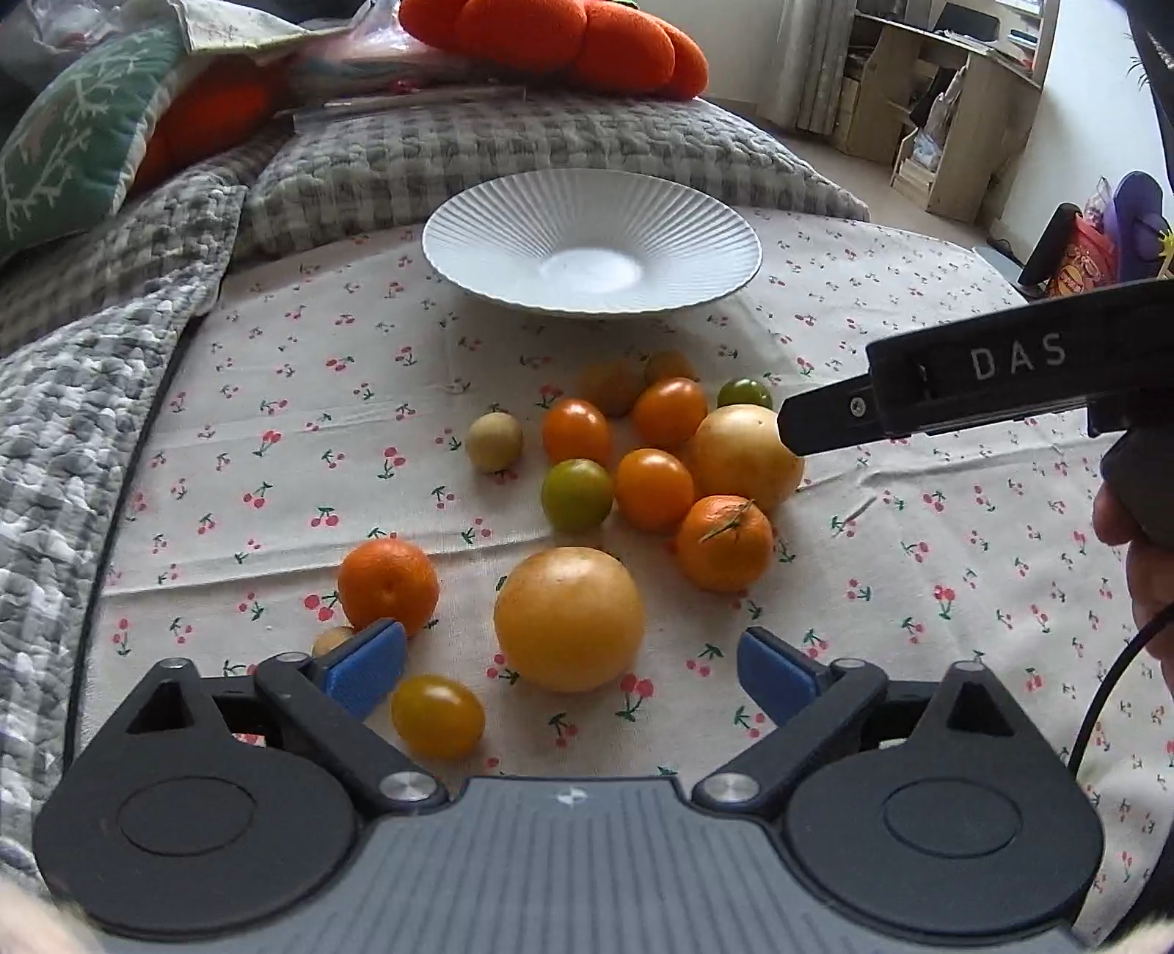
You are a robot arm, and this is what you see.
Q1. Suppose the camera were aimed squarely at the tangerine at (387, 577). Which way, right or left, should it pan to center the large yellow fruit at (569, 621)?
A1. right

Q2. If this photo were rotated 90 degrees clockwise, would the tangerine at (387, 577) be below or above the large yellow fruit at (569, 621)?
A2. above

